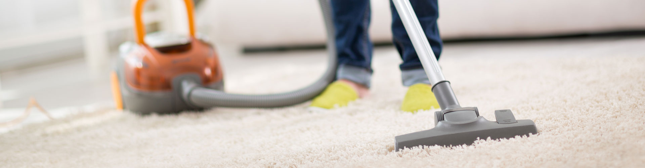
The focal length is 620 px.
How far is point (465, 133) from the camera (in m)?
1.164
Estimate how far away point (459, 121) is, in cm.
117.9
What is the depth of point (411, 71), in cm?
167.2
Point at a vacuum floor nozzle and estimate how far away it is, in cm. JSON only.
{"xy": [467, 130], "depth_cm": 116.4}
